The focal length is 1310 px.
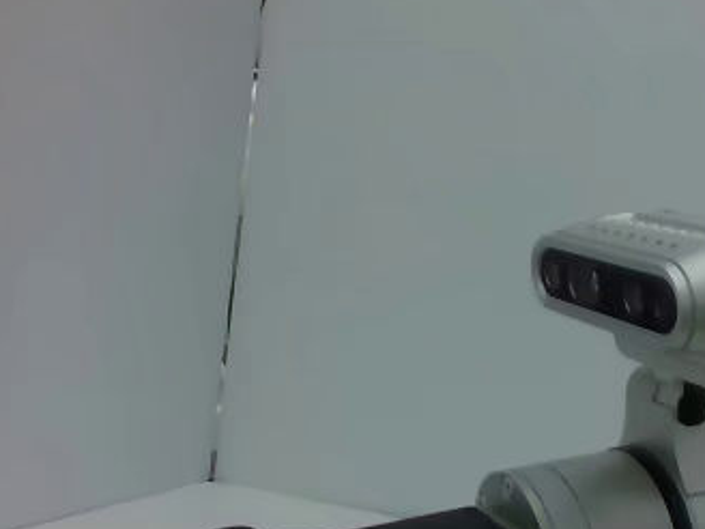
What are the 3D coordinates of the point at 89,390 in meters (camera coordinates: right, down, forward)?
(-0.165, 0.079, 0.816)

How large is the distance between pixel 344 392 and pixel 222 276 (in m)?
0.124

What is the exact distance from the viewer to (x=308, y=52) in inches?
38.03

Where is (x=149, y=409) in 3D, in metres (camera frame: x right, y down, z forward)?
(-0.138, 0.099, 0.884)

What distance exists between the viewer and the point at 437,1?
3.046 feet

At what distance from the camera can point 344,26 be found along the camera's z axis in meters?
0.956

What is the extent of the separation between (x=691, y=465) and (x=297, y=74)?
1.953 feet

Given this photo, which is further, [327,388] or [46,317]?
[327,388]

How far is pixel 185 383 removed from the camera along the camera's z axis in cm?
92.6

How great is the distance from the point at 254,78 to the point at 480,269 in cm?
22.1

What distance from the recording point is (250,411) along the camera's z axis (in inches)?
38.72

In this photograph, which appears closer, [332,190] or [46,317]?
[46,317]

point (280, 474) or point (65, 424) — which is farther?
point (280, 474)

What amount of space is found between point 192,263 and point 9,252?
0.667 ft

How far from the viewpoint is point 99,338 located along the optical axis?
2.689 ft

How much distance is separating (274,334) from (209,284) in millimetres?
66

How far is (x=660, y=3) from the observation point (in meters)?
0.872

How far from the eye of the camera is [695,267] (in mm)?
397

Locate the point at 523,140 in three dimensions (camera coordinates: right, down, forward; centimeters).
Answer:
(11.7, -8.4, 90.5)

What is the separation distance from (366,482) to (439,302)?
14.4cm

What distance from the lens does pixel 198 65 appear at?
0.897 meters
